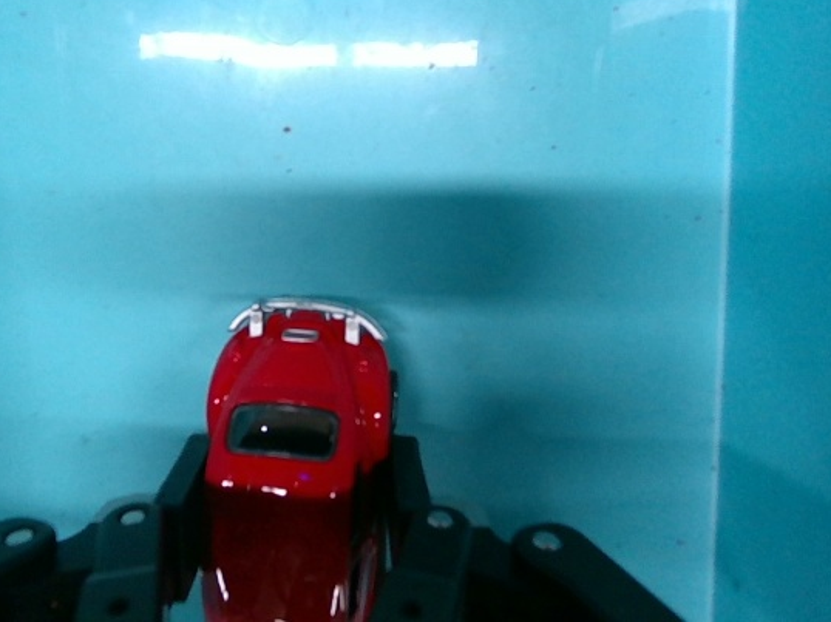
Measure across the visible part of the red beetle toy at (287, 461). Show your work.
True span: about 3.8 cm
Endpoints: (207, 459), (380, 464)
Span in pixels = sqrt((380 - 207)^2 + (464 - 459)^2) = 173 px
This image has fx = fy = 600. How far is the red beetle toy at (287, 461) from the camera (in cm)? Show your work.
Distance = focal length * true span / span in pixels = 600 * 3.8 / 173 = 13.2 cm
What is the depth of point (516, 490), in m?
0.17
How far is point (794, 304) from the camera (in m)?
0.13
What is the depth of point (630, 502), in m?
0.17
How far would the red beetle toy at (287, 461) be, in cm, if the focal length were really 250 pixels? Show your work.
Distance = focal length * true span / span in pixels = 250 * 3.8 / 173 = 5.5 cm
